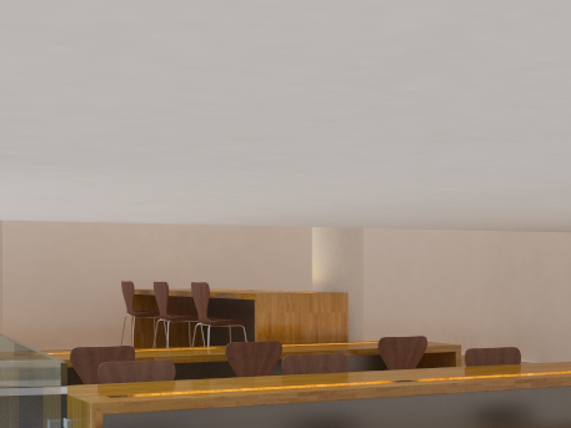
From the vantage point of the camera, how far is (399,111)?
2.77ft

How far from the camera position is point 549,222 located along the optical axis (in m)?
2.59

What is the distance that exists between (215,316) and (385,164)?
9.85m

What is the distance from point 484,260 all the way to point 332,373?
4518mm

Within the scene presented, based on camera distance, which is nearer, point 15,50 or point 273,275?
point 15,50

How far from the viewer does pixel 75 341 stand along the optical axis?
11309mm

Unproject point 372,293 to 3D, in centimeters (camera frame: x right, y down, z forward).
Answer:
(94, 86, 1179)

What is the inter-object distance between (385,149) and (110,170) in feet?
1.26

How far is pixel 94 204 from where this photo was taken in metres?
1.94

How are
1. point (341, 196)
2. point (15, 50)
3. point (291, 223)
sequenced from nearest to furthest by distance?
point (15, 50)
point (341, 196)
point (291, 223)

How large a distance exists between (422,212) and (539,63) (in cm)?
155

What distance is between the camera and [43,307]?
36.7 feet

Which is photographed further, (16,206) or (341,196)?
(16,206)

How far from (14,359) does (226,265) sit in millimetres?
6221

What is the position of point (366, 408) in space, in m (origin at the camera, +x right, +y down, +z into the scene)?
(0.37, 0.88, 4.97)

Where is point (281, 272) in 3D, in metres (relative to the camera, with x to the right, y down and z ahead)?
(-0.04, 0.65, 12.29)

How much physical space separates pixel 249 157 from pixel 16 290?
1029 centimetres

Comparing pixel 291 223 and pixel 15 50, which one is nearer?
pixel 15 50

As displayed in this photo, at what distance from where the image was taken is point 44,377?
4831 mm

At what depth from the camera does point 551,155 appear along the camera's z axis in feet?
3.74

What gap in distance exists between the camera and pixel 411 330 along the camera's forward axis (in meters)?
11.0

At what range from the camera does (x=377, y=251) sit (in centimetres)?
1172

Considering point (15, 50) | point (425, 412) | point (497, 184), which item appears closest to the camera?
point (15, 50)
